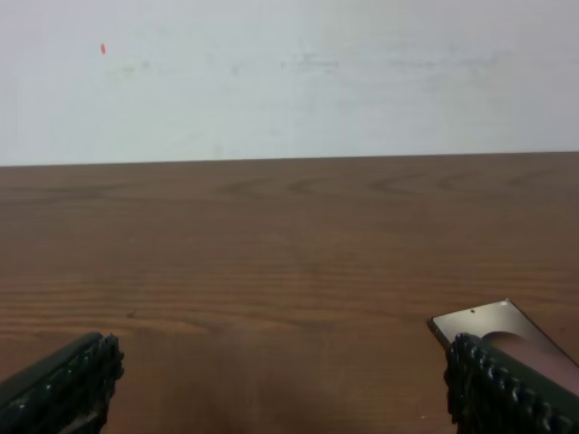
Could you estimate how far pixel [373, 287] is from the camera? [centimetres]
36.5 centimetres.

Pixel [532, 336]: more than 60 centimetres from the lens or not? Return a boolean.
False

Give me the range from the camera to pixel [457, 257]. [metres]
0.405 metres.

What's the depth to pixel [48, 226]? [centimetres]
45.2 centimetres.

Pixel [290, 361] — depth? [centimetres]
29.4 centimetres.

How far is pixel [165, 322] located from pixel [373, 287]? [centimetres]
18.7 centimetres.

